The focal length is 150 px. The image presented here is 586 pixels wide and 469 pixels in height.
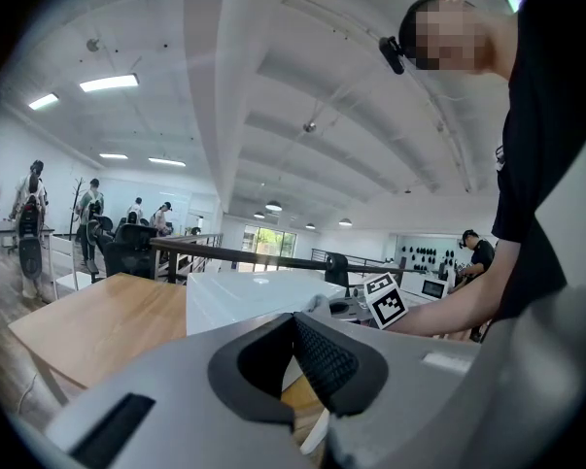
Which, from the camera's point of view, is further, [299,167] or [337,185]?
[337,185]

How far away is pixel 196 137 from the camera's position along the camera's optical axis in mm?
3405

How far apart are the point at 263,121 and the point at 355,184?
3901mm

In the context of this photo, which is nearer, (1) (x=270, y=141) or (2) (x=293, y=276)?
(2) (x=293, y=276)

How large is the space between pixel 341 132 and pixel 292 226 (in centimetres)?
389.0

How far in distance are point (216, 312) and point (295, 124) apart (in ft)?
12.51

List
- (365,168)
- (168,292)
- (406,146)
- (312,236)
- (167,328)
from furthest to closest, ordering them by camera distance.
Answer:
1. (312,236)
2. (365,168)
3. (406,146)
4. (168,292)
5. (167,328)

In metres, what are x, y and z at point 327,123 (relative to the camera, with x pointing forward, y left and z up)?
(2.744, -0.751, 2.414)

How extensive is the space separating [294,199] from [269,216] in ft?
4.16

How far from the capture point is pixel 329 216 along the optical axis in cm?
639.3

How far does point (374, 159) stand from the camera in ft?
11.90

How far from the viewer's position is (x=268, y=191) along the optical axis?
5.78 metres

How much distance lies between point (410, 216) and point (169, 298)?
21.057ft

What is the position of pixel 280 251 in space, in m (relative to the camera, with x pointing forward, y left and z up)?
(5.811, 0.503, -0.658)

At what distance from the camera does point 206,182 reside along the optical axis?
4.72 m

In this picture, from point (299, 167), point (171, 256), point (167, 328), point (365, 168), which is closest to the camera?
point (167, 328)

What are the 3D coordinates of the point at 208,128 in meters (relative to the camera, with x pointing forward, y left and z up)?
(1.260, 0.897, 1.136)

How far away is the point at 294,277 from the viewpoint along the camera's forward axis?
609 millimetres

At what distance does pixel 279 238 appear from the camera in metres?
5.87

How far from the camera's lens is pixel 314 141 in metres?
3.41

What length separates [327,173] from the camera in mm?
4859

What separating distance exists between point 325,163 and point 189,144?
434.8cm

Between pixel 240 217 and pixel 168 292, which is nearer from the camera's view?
pixel 168 292
